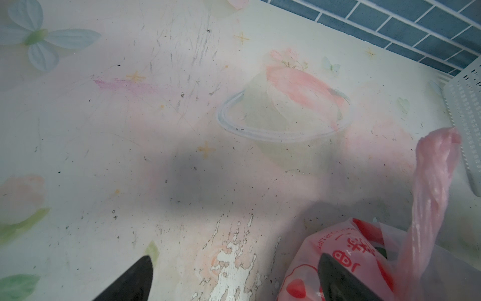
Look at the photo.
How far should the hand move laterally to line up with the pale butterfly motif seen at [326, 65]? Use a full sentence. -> The arm's lateral step to align the jaws with the pale butterfly motif seen at [326, 65] is 19.5 cm to the right.
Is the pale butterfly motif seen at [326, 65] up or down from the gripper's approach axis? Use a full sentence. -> To aim directly at the pale butterfly motif seen at [326, 65], the end effector must shift, in its own frame, up.
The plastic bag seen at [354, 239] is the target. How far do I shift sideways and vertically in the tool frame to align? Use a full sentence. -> The alignment correction needed for the plastic bag seen at [354, 239] in the gripper's frame is 13.0 cm to the right and 6.6 cm down.
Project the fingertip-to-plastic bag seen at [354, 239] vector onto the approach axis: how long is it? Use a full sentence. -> The approach depth from the fingertips to the plastic bag seen at [354, 239] is about 6.5 cm.
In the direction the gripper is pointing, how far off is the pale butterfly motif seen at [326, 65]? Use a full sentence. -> The pale butterfly motif seen at [326, 65] lies ahead of the gripper tips, along the gripper axis, by 34.3 cm.
